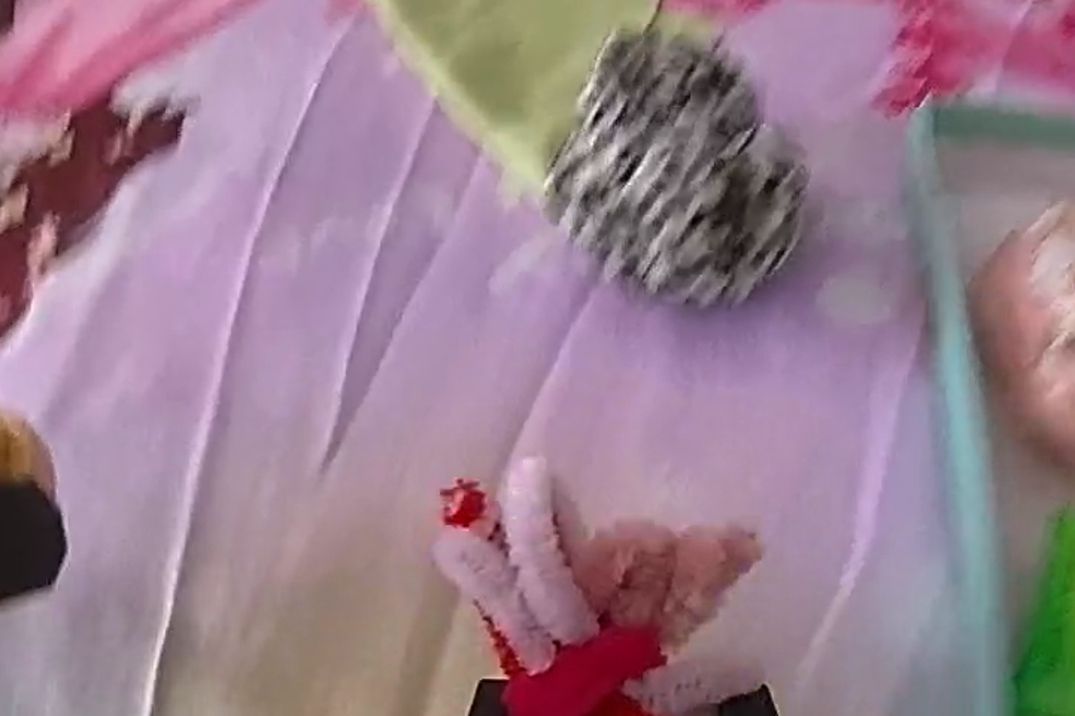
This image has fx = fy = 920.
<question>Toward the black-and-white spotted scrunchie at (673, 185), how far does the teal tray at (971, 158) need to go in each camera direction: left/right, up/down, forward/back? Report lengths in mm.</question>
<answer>86 left; 28 down; 49 back</answer>
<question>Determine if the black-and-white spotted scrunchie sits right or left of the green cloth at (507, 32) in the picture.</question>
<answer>right</answer>
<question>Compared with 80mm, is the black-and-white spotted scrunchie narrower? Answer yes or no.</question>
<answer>Yes.</answer>
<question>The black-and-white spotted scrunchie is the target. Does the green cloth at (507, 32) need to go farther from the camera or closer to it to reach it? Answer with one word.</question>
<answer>closer</answer>
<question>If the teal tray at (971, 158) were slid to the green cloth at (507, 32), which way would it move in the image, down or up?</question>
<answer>up</answer>
